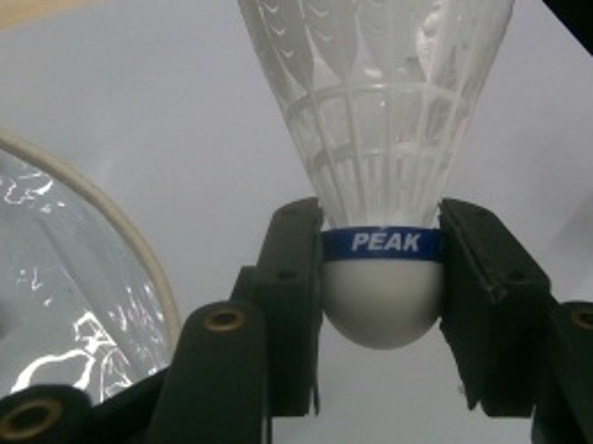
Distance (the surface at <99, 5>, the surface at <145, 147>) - 4.9 inches.
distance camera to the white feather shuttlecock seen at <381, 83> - 3.3 inches.
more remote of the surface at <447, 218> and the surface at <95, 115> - The surface at <95, 115>.
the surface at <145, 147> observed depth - 14.0 inches.
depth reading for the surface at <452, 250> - 3.5 inches.
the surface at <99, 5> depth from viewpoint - 15.2 inches.
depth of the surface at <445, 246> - 3.6 inches.
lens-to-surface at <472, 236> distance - 3.4 inches.
